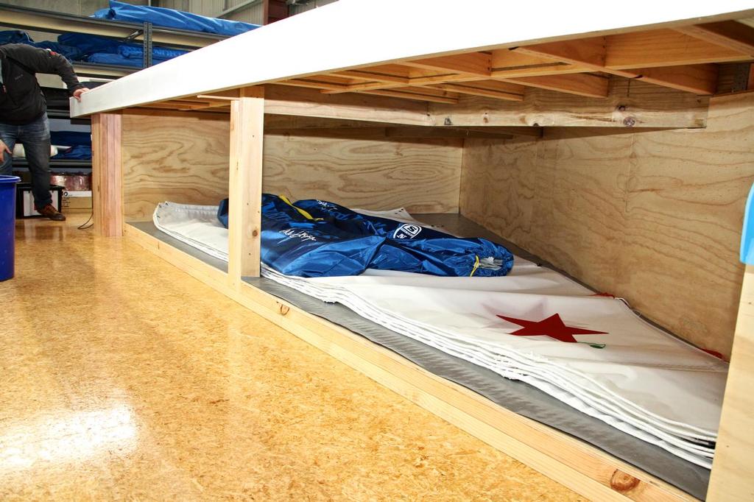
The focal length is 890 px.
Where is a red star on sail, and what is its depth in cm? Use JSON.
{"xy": [550, 328], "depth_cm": 310.9}
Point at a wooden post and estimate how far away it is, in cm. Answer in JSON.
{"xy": [246, 185], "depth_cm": 355.6}
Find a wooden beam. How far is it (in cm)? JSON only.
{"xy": [580, 108], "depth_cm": 347.0}
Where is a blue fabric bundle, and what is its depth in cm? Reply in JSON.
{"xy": [365, 244], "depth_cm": 371.5}
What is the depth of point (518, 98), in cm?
368.9
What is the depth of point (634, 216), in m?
3.705
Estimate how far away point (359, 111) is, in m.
3.994
